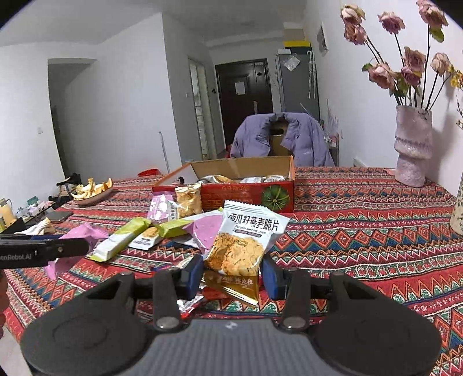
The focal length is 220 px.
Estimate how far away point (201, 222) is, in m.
0.36
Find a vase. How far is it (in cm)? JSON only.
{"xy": [410, 144], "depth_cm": 42.8}
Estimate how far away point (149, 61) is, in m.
2.34
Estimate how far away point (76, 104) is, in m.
2.83
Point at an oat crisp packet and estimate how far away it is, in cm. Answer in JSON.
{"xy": [249, 230], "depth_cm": 15.4}
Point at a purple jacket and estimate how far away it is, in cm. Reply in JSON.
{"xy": [304, 140], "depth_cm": 118.4}
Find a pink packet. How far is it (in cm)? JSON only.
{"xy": [203, 230], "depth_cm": 35.0}
